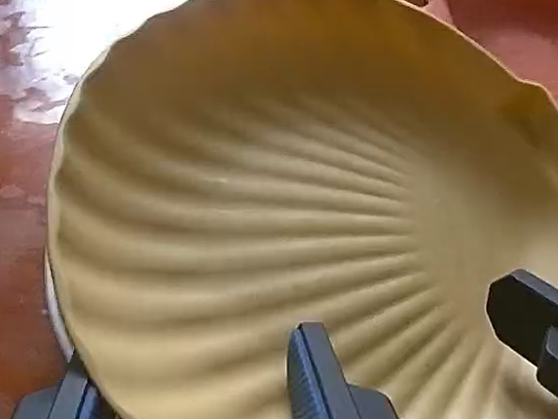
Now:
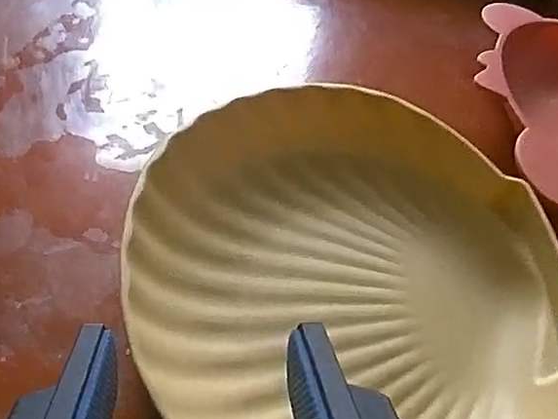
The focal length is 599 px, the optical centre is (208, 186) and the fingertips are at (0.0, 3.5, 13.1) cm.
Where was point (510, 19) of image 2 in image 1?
out of view
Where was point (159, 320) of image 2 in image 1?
[100, 271]
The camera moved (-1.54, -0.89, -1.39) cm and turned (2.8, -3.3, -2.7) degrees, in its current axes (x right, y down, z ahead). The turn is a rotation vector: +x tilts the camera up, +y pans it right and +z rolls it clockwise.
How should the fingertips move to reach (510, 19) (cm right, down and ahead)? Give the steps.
In image 1: out of view, so can't triangulate
Depth ~ 29.4 cm
Right of the camera ~ 16.9 cm
Down from the camera ~ -9.3 cm
From the fingertips = (right, down, depth) - fingertips = (16.9, -9.3, 29.4) - (0.0, 3.5, 13.1) = (16.9, -12.8, 16.3) cm
Between the fingers? no
